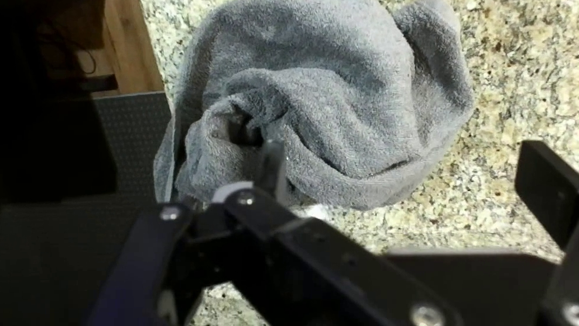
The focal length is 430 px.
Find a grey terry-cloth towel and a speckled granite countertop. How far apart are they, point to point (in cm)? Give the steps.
Grey terry-cloth towel: at (327, 52), depth ~ 42.2 cm
Speckled granite countertop: at (567, 39), depth ~ 43.9 cm
Offset across the image ~ 24.6 cm
Depth offset = 43.9 - 42.2 = 1.7 cm
Total distance = sqrt(offset across the image**2 + depth offset**2) = sqrt(24.6**2 + 1.7**2) = 24.7 cm
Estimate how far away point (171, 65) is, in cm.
53.0
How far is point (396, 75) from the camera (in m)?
0.376
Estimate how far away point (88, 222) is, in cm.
182.5
